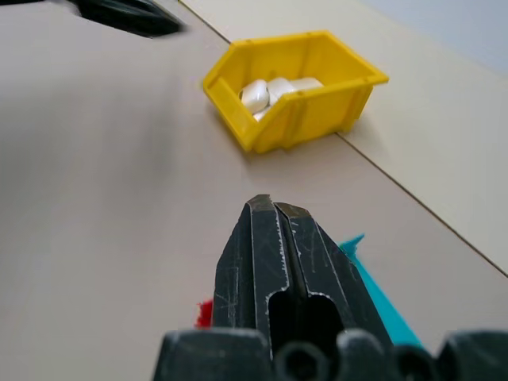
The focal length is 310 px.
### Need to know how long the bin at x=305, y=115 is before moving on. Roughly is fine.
About 19 centimetres.

